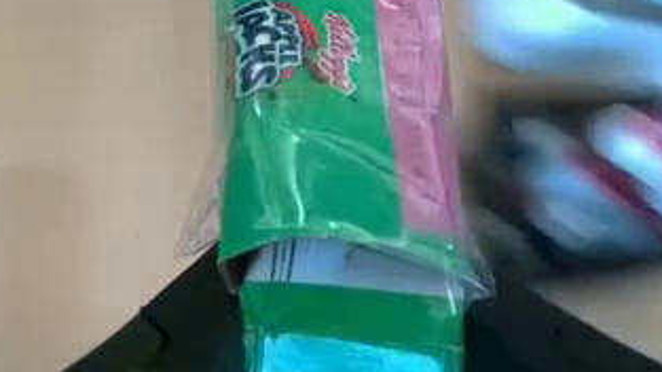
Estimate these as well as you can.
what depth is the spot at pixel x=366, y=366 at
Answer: 7.9 centimeters from the camera.
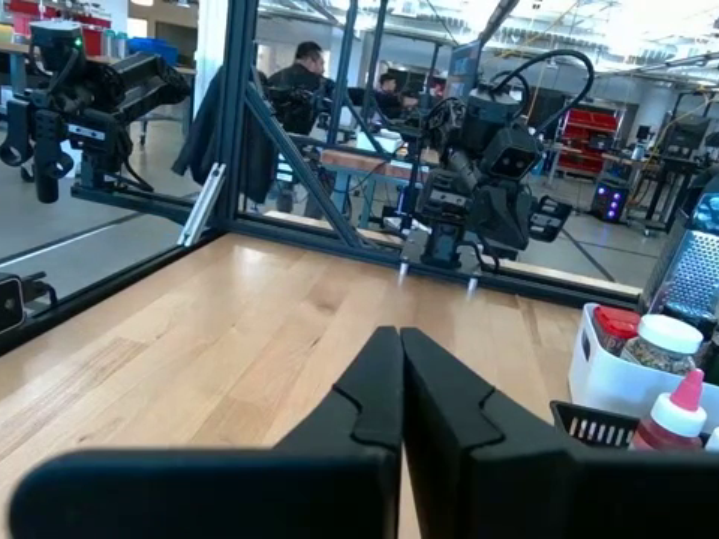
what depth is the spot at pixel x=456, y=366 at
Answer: 8.4 centimeters from the camera.
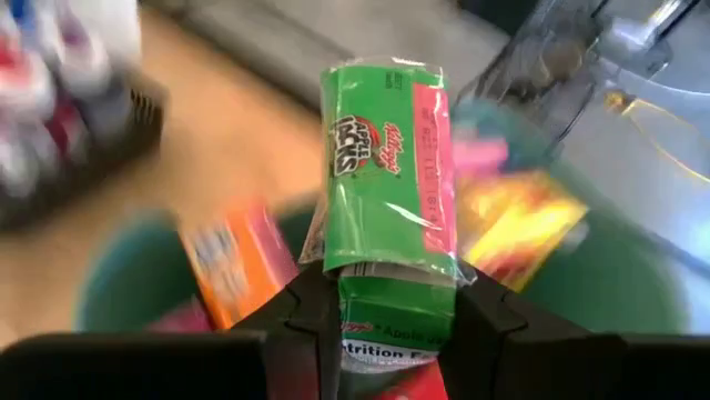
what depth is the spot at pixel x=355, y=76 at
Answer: 9.7 centimeters from the camera.
